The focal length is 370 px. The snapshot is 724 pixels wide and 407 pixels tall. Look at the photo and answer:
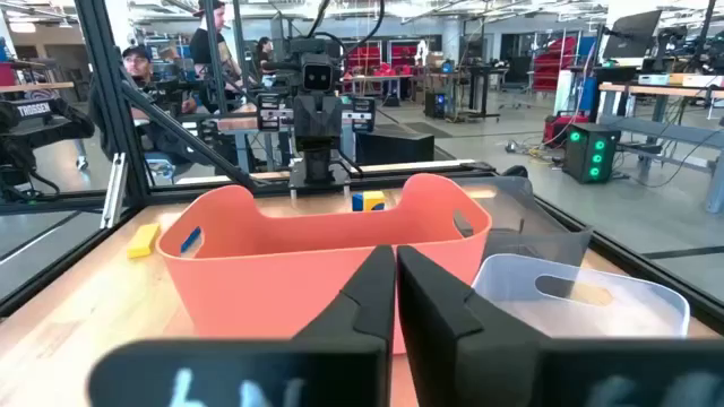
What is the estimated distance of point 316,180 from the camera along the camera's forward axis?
738 mm

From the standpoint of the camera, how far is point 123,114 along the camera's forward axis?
25.80 inches

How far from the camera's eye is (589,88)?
3.65 metres

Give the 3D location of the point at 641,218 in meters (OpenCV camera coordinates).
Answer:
(1.989, 0.129, 2.558)

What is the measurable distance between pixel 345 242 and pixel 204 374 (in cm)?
43.3

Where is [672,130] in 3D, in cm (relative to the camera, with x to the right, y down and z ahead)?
(254.5, -57.0, 295.1)

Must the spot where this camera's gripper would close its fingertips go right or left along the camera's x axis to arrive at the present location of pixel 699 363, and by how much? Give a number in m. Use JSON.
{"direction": "right", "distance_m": 0.021}

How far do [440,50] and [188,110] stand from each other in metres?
3.94

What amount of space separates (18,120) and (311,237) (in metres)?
0.64

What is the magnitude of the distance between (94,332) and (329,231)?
27.0 centimetres

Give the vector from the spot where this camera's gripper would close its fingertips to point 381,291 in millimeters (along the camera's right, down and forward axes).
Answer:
(-6, 0, -34)

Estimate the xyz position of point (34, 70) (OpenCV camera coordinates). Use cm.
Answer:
(-295.6, -117.8, 329.2)

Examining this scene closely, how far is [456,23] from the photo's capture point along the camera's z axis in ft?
15.85

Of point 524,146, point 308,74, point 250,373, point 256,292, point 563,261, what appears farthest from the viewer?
point 524,146

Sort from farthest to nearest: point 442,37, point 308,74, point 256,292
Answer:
1. point 442,37
2. point 308,74
3. point 256,292

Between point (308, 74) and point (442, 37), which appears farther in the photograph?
point (442, 37)

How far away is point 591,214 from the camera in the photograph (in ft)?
8.74

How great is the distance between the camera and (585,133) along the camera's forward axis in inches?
128.83

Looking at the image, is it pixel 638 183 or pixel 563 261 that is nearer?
pixel 563 261

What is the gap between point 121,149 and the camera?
67.3cm

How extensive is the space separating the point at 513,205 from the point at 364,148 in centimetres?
220.6

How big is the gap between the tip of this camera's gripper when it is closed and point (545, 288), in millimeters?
306

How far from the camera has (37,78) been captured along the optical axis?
3.32 meters

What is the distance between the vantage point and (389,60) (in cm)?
508.4

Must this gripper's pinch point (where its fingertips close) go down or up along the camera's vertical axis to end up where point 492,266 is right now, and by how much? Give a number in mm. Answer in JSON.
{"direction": "down", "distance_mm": 44}

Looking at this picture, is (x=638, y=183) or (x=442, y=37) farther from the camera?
(x=442, y=37)

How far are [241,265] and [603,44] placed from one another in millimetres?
4570
